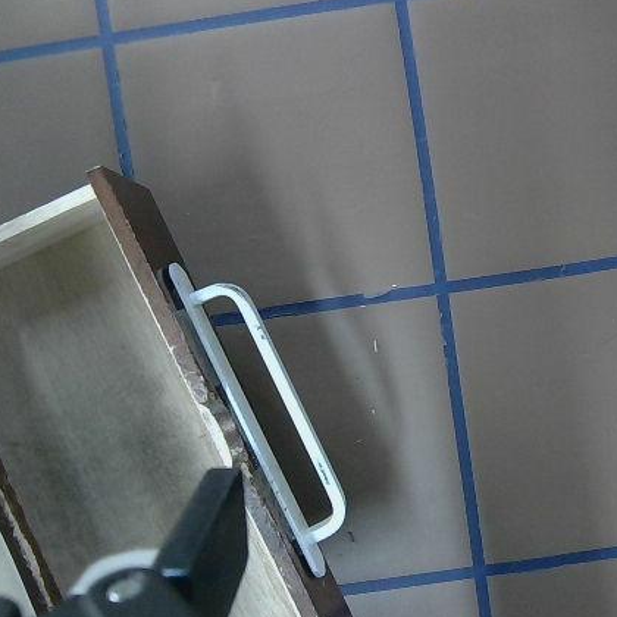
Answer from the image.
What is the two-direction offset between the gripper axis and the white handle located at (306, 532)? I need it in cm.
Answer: Left: 7.3 cm and down: 13.8 cm.
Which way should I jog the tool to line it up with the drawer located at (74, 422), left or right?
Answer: Left.
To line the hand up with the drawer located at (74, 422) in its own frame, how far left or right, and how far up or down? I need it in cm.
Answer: Left: 24.0 cm and down: 9.6 cm.
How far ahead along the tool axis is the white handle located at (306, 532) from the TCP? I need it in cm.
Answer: 22.3 cm.
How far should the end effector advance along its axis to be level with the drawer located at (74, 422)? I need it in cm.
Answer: 28.9 cm.
